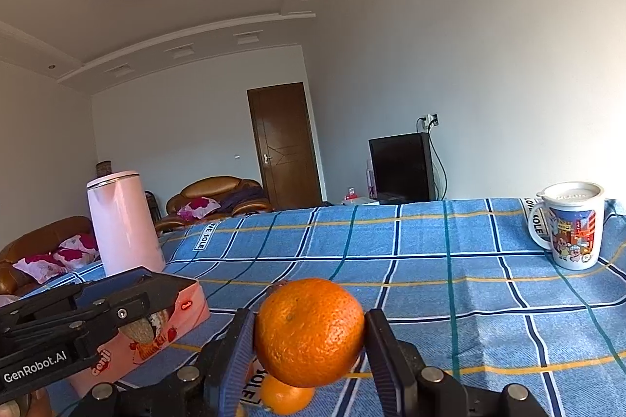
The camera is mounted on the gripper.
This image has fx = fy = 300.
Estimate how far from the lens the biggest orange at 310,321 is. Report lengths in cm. approximately 10.4 centimetres
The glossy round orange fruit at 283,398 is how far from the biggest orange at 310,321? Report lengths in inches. approximately 4.2 inches
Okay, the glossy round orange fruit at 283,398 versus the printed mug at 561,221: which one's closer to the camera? the glossy round orange fruit
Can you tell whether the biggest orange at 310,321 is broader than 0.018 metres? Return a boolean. true
